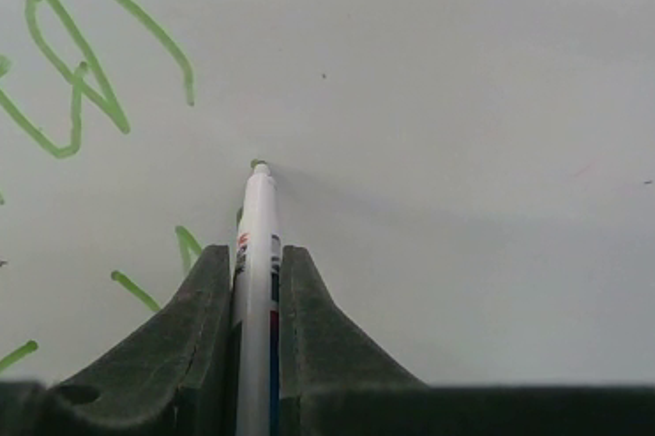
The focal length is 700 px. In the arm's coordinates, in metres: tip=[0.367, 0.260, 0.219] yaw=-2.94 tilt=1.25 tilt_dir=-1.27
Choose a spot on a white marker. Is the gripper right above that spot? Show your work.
White marker: pixel (260, 248)
Going straight down, the gripper lands at: (262, 265)
Gap right in the picture: about 0.003 m
Gap up in the picture: about 0.003 m
Picture right, in the arm's axes = (cos(yaw), sin(yaw)) = (cos(-2.94), sin(-2.94)) = (-0.980, -0.200)
Picture up, in the arm's axes = (-sin(yaw), cos(yaw)) = (0.200, -0.980)
Move = gap right * picture right + gap up * picture up = 0.003 * (-0.980, -0.200) + 0.003 * (0.200, -0.980) = (-0.002, -0.004) m
Goal = tip + move = (0.367, 0.260) + (-0.002, -0.004) = (0.365, 0.256) m
Length of the move = sqrt((-0.002)^2 + (-0.004)^2) = 0.004 m
Lined up (within 0.02 m)? 0.004 < 0.02, so yes
